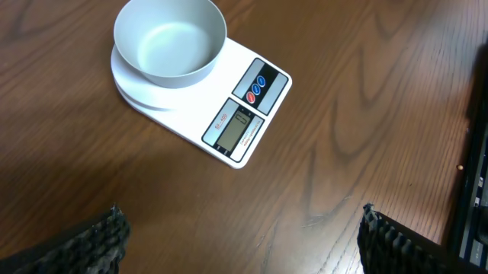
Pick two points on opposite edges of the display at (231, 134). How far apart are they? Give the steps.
Physical span: about 5.0 cm
Edge pixels: (223, 147), (244, 114)
Span in pixels = sqrt((244 - 223)^2 + (147 - 114)^2) = 39 px
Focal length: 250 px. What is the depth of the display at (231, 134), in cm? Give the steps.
Depth = focal length * physical span / span in pixels = 250 * 5.0 / 39 = 32.1 cm
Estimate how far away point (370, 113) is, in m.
0.361
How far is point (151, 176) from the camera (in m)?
0.298
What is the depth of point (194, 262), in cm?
27.4
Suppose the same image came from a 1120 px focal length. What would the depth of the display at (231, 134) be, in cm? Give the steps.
Depth = focal length * physical span / span in pixels = 1120 * 5.0 / 39 = 143.6 cm
